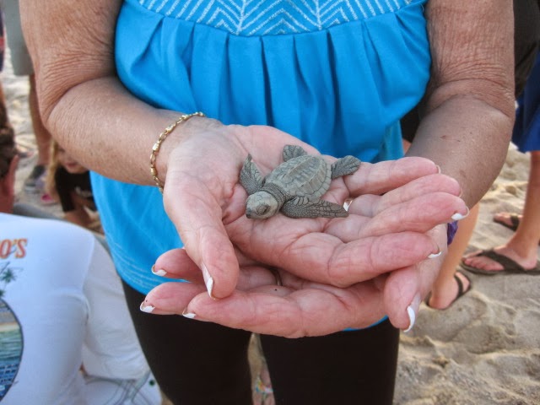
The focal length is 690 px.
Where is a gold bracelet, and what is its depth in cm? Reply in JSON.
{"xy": [159, 145], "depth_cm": 38.2}
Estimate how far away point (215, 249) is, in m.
0.319
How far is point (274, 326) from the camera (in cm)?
32.8
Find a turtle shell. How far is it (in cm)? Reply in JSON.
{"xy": [302, 177], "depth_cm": 41.8}
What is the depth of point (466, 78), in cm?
41.3
